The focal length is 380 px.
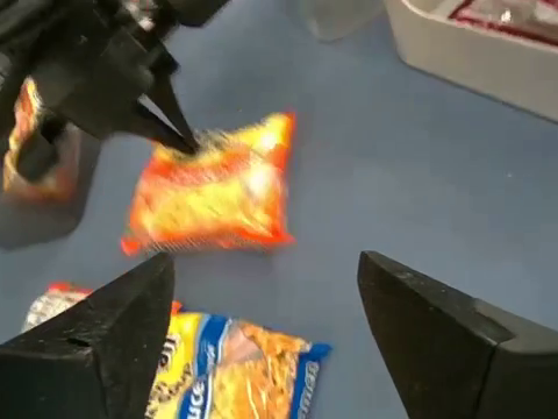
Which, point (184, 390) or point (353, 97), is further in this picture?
point (353, 97)

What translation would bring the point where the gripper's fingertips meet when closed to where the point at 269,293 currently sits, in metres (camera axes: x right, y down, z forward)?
(-0.006, 0.038, 0.146)

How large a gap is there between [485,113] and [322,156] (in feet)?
0.364

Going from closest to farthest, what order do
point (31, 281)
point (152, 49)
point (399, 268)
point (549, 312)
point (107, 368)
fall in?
point (107, 368) → point (399, 268) → point (549, 312) → point (152, 49) → point (31, 281)

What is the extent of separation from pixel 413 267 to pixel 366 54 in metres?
0.194

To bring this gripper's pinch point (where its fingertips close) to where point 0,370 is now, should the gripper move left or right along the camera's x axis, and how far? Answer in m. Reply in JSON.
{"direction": "left", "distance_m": 0.028}

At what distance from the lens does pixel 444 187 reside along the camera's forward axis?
0.826 ft

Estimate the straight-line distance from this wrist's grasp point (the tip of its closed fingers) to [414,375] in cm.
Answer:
4.3

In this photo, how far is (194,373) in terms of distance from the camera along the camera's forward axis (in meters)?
0.217

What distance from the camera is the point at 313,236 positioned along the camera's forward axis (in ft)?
0.873

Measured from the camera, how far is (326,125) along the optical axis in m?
0.311

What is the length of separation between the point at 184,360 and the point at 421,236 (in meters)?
0.163

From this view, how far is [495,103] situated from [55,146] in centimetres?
29.8

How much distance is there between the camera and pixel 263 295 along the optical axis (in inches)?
10.12

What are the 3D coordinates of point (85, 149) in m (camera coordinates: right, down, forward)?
(-0.208, -0.064, 0.390)

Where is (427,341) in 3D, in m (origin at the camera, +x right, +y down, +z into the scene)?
(0.029, 0.026, 0.079)

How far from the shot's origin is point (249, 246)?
10.94 inches

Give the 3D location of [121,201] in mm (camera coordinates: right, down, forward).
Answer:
(-152, -7, 355)

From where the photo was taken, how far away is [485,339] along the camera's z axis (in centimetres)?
6.5

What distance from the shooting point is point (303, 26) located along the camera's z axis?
38.3 centimetres

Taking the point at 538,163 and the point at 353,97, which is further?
the point at 353,97

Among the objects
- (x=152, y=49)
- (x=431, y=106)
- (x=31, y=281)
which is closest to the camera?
(x=152, y=49)

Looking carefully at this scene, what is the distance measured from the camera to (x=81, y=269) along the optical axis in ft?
1.077

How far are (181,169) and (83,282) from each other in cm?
13.6

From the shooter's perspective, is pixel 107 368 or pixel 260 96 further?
pixel 260 96

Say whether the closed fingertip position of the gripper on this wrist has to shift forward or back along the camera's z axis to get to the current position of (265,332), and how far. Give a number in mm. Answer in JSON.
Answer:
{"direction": "forward", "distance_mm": 115}

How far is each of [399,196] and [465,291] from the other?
0.071 meters
